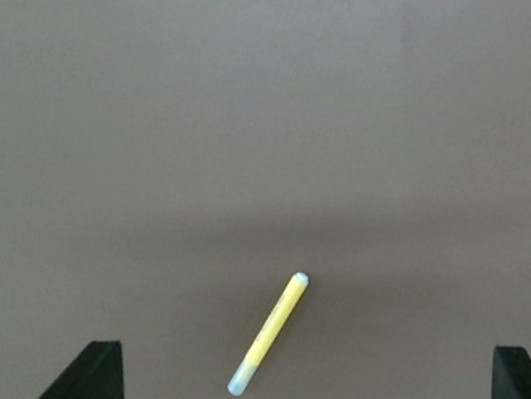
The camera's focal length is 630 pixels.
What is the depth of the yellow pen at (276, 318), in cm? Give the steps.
Real size ≈ 13.4 cm
Edges: (232, 392), (304, 273)
Size in the image = √((304 - 232)² + (392 - 273)²) = 139 px
Depth = focal length × real size / size in the image = 630 × 13.4 / 139 = 60.7 cm
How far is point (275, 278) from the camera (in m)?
0.591
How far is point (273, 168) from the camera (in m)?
0.583
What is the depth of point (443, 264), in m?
0.595
